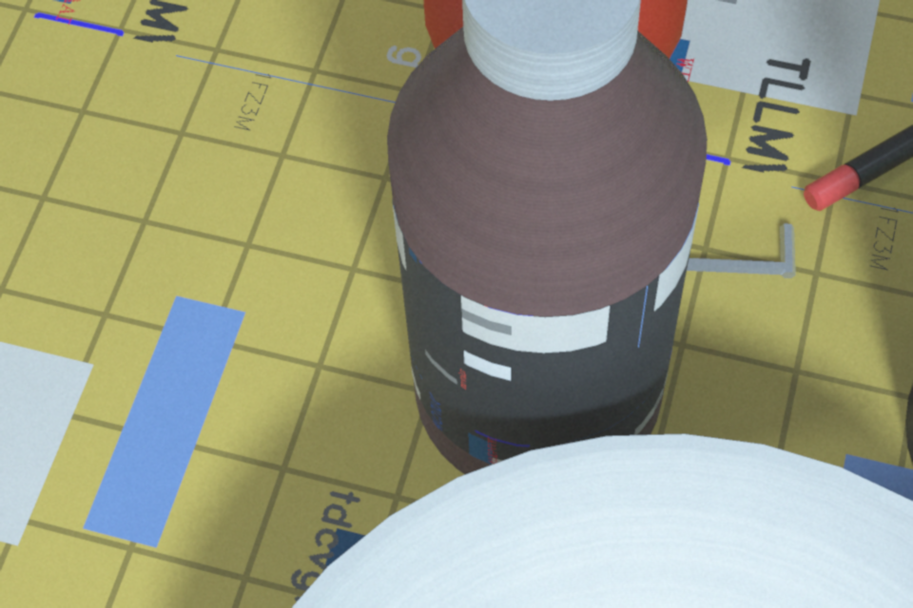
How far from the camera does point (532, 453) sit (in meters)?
0.349

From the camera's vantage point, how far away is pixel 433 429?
1.326 feet

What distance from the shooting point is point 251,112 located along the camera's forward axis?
46.0 cm

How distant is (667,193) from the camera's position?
0.312 meters

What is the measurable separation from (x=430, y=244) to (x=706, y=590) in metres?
0.108

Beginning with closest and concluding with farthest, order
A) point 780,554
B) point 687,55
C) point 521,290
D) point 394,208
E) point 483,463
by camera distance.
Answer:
point 521,290 → point 394,208 → point 780,554 → point 483,463 → point 687,55

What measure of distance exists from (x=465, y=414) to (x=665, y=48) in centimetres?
11.2

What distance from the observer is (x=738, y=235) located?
1.436 feet

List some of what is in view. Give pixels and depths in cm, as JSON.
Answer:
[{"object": "hex key", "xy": [755, 266], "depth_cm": 43.0}]

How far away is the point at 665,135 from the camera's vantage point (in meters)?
0.309

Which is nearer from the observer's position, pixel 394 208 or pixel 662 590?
pixel 394 208

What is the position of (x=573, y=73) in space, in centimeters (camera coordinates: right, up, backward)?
(1.9, 3.8, -28.3)

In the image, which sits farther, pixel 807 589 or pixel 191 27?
pixel 191 27

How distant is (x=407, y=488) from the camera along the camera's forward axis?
0.407 metres

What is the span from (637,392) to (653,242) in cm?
6.7

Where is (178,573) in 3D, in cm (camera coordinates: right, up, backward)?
(-6.5, -6.3, -39.9)

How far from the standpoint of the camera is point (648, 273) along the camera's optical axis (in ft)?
1.058

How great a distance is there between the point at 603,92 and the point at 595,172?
15mm
